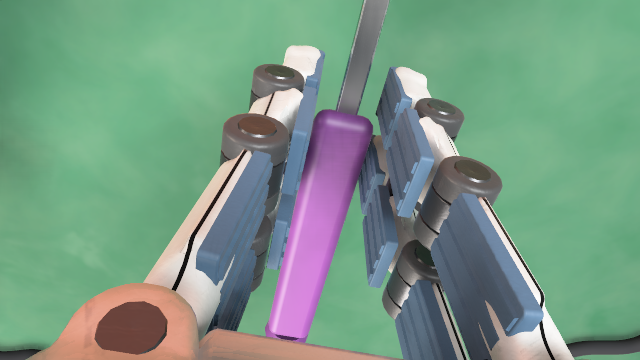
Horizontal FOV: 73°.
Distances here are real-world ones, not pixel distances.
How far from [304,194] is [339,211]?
0.052 feet

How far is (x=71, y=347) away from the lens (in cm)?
4.7

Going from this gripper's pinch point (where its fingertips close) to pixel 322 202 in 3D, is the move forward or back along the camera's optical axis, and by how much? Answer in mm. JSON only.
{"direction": "forward", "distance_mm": 21}

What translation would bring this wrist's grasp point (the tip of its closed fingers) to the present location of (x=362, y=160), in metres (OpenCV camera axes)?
(0.008, 0.006, 0.011)

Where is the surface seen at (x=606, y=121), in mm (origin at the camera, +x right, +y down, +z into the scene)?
(152, -31, 227)

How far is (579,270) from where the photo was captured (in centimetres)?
28.8

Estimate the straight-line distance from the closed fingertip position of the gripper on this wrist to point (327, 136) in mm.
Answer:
7

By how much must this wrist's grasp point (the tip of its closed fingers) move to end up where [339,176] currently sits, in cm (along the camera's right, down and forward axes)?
(0.0, 1.1, 1.3)

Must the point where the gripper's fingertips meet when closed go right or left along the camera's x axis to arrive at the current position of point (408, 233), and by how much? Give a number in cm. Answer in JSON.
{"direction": "right", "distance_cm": 1.8}

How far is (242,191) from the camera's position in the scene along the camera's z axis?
77 millimetres

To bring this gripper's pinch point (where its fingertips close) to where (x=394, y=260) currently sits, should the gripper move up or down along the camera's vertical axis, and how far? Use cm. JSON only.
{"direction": "down", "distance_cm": 3.7}

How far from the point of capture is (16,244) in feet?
0.976

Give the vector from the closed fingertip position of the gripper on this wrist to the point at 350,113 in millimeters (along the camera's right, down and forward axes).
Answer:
(3, -11, 5)

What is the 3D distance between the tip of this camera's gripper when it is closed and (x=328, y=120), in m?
0.009

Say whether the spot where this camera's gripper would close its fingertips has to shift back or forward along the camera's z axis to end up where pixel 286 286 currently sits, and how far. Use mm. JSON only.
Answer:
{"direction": "forward", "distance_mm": 51}

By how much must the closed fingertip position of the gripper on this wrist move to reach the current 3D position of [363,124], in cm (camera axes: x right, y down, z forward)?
(0.8, -0.7, 0.3)

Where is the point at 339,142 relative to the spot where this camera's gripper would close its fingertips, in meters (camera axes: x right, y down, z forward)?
(-0.001, -0.001, 0.005)

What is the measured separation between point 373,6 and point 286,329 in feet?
0.519

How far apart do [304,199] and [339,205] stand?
0.046 ft

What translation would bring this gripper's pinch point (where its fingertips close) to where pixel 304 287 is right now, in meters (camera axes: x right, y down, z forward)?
(-0.015, 0.062, 0.050)
